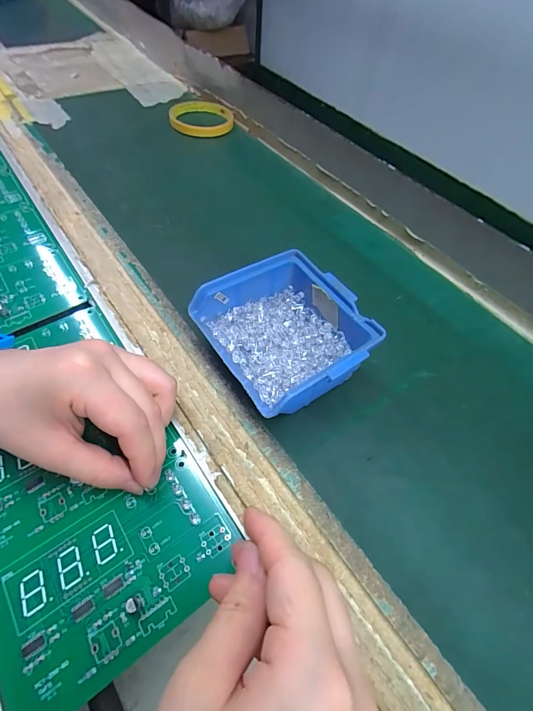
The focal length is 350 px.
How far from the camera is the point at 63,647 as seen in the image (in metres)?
0.176

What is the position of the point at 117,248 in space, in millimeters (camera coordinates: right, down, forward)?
(-136, -97, 322)

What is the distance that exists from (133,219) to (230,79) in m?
0.284

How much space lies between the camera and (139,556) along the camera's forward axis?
19.9 cm

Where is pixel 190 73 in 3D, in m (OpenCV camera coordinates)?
(-0.119, -0.445, 0.558)

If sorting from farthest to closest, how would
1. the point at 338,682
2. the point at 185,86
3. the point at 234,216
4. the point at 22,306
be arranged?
the point at 185,86 → the point at 234,216 → the point at 22,306 → the point at 338,682

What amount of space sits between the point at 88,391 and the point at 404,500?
0.629 feet

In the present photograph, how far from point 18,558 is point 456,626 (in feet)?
0.774

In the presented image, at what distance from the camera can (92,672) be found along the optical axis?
0.562ft

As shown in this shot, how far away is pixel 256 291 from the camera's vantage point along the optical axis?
271mm

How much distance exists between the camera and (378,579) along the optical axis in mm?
190

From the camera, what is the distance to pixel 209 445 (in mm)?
227

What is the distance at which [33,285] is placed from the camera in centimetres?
31.2

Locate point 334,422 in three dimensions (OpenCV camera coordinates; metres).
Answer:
(0.047, 0.046, 0.243)

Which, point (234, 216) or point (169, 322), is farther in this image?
point (234, 216)

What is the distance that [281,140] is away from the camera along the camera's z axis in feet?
1.466

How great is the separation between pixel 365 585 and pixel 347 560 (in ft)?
0.046

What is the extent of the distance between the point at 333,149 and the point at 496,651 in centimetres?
42.6

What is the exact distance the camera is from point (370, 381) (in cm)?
26.2

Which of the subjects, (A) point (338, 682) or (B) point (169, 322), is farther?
(B) point (169, 322)

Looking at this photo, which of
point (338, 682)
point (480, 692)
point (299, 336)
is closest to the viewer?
point (338, 682)

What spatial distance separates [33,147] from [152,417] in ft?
1.352
